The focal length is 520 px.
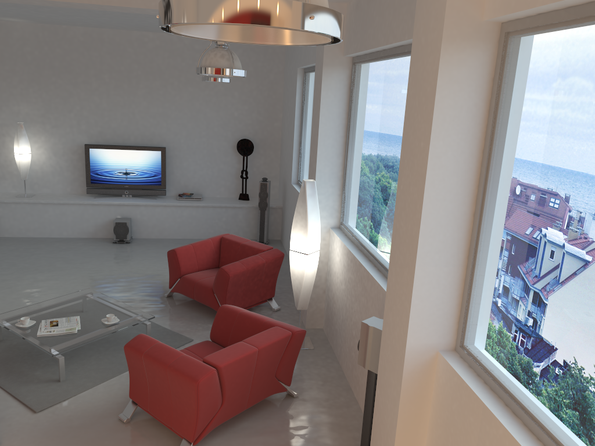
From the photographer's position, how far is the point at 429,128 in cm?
267

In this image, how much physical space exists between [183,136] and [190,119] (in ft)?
1.08

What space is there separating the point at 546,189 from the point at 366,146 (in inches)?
105

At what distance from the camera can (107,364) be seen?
489 cm

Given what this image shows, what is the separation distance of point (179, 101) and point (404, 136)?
6.94m

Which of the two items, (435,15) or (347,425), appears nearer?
(435,15)

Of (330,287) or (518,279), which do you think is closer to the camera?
(518,279)

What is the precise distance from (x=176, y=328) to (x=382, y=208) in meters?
2.78

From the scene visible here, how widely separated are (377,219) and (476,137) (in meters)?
1.85

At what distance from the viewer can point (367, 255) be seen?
466 centimetres

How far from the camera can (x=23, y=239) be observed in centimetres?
861

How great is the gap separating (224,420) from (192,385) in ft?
1.94

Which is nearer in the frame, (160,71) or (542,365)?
(542,365)

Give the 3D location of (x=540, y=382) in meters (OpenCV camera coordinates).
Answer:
(1.07, 0.71, 2.28)

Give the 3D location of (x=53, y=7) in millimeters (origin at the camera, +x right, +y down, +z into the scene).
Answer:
(-3088, -2735, 6529)

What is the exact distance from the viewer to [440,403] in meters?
2.95

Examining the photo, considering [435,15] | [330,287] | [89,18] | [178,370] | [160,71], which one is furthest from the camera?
[160,71]

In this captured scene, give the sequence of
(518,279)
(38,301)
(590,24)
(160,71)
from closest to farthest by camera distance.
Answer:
(590,24) → (518,279) → (38,301) → (160,71)

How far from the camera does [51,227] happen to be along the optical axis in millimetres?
8763

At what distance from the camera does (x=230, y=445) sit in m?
3.89

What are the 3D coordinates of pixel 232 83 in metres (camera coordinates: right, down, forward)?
(-1.17, -2.51, 9.24)

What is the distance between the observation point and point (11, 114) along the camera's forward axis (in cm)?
878

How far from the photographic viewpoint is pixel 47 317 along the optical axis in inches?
203
